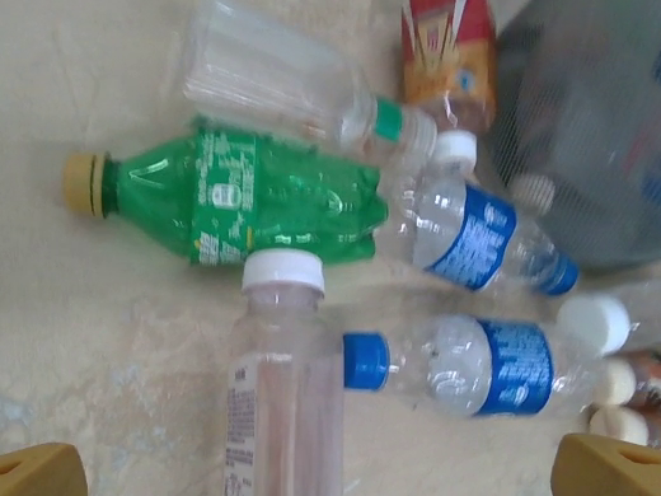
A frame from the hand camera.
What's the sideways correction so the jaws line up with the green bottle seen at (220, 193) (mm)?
46 millimetres to the left.
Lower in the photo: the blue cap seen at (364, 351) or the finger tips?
The finger tips.
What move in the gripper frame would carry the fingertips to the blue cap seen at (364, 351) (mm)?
25 millimetres to the right, 70 millimetres down and 139 millimetres forward.
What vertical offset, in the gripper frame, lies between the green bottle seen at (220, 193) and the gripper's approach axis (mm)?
3 millimetres up.
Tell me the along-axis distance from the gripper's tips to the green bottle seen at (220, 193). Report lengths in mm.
166 millimetres.
